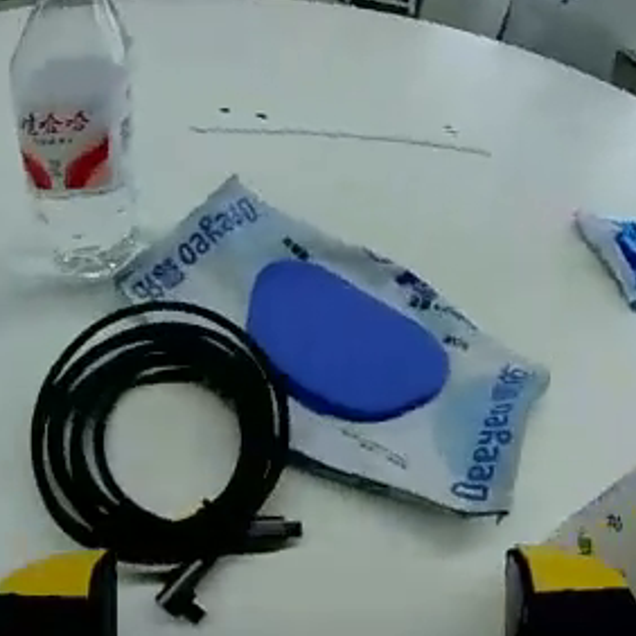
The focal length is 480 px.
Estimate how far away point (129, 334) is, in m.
0.208
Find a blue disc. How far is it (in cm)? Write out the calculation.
Location: (350, 357)
Edges: (252, 299), (426, 403)
Size in pixels = sqrt((426 - 252)^2 + (403 - 299)^2) = 203 px
Actual size ≈ 10.0 cm
Distance = focal length * actual size / size in pixels = 480 * 10.0 / 203 = 23.6 cm
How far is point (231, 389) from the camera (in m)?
0.206
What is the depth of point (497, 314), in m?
0.285
